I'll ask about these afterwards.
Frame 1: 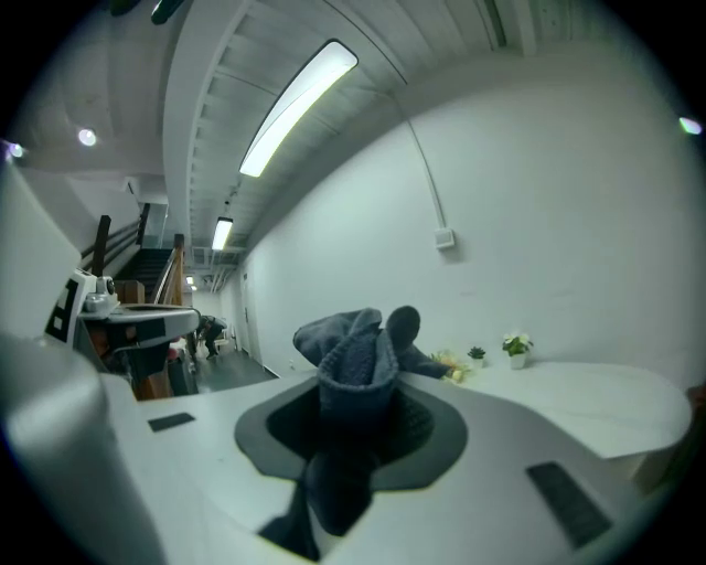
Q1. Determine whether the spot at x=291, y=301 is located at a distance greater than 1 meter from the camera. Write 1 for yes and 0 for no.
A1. 1

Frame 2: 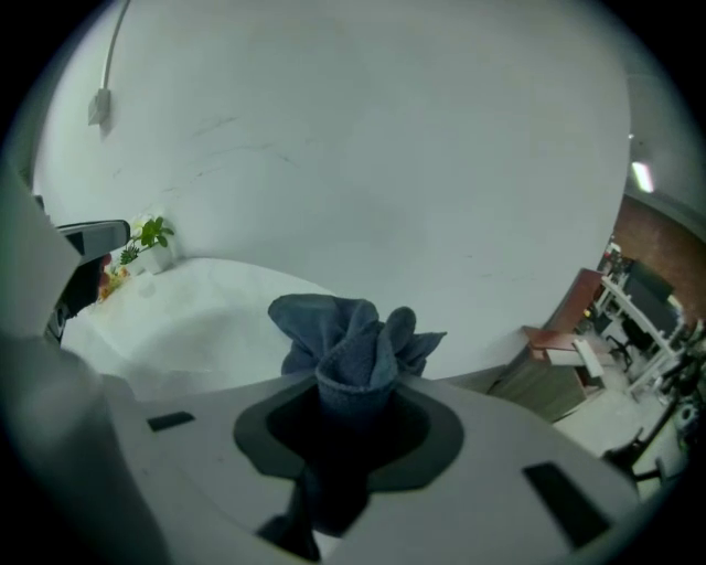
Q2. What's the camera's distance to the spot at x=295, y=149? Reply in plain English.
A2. Measured from the camera, the spot at x=295, y=149 is 0.22 meters away.

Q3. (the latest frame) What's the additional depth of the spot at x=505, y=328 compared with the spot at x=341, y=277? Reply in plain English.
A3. The front-to-back separation from the spot at x=341, y=277 back to the spot at x=505, y=328 is 0.15 meters.

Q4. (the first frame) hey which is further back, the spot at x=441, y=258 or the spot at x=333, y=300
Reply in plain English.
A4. In terms of distance to the camera, between the spot at x=441, y=258 and the spot at x=333, y=300 the larger belongs to the spot at x=333, y=300.

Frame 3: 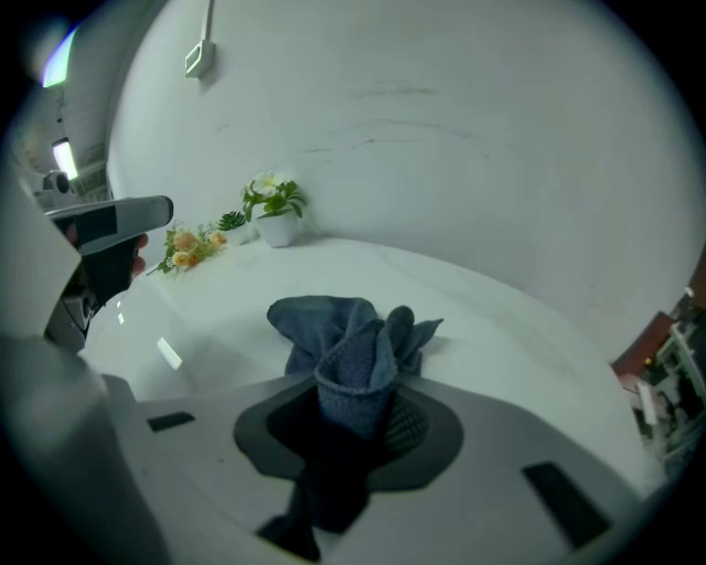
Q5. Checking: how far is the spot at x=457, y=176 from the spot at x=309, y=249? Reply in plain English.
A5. The 3D distance between the spot at x=457, y=176 and the spot at x=309, y=249 comes to 0.29 meters.

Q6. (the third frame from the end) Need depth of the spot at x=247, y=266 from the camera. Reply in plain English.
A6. The camera sees the spot at x=247, y=266 at a depth of 3.08 meters.

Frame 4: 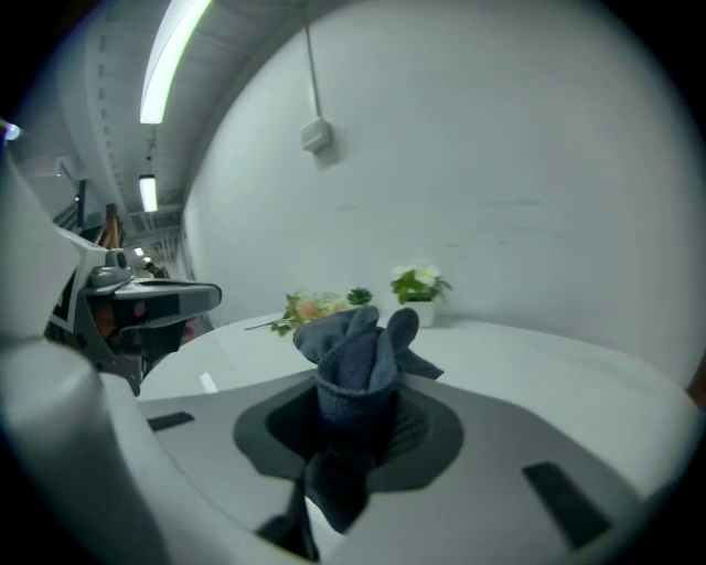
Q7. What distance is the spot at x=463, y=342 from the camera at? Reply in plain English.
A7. From where the picture was taken, the spot at x=463, y=342 is about 0.29 meters away.

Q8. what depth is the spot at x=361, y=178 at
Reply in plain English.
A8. The camera sees the spot at x=361, y=178 at a depth of 0.41 meters.

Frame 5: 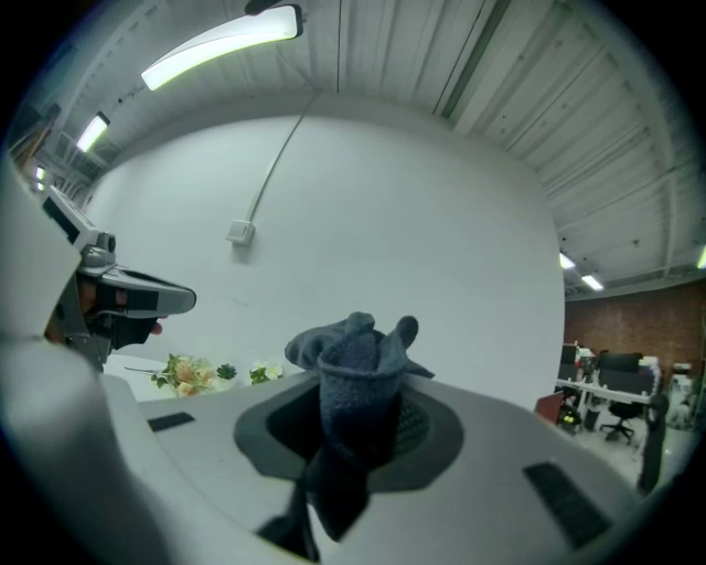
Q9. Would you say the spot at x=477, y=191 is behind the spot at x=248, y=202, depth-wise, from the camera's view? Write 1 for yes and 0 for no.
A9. 1

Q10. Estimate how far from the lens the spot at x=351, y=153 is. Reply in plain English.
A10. The image puts the spot at x=351, y=153 at a depth of 0.68 meters.

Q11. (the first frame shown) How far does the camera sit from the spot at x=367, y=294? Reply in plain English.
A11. From where the picture was taken, the spot at x=367, y=294 is about 1.04 meters away.

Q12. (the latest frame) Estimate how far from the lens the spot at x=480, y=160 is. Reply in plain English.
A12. From the look of it, the spot at x=480, y=160 is 0.77 meters from the camera.

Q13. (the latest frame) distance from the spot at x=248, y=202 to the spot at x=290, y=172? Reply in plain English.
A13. As the crow flies, the spot at x=248, y=202 to the spot at x=290, y=172 is 0.23 meters.

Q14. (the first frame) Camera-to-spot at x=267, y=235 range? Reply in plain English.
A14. The estimated depth of the spot at x=267, y=235 from the camera is 2.24 meters.

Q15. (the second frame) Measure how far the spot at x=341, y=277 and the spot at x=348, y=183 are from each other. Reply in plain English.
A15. A string stretched from the spot at x=341, y=277 to the spot at x=348, y=183 would measure 0.19 meters.

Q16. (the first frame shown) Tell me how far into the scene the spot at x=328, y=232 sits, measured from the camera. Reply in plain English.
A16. From where the picture was taken, the spot at x=328, y=232 is about 1.29 meters away.

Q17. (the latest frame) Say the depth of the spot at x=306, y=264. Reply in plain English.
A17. The depth of the spot at x=306, y=264 is 0.59 meters.

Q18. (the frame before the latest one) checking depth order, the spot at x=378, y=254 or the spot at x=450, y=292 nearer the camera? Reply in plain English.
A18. Between the spot at x=378, y=254 and the spot at x=450, y=292, the one that comes first in depth is the spot at x=450, y=292.

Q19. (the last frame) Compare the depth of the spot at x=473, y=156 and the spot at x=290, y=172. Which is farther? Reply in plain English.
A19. Comparing how far the spot at x=473, y=156 and the spot at x=290, y=172 are from the camera, the farther is the spot at x=473, y=156.

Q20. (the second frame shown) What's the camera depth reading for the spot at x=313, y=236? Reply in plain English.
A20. From the look of it, the spot at x=313, y=236 is 0.31 meters from the camera.

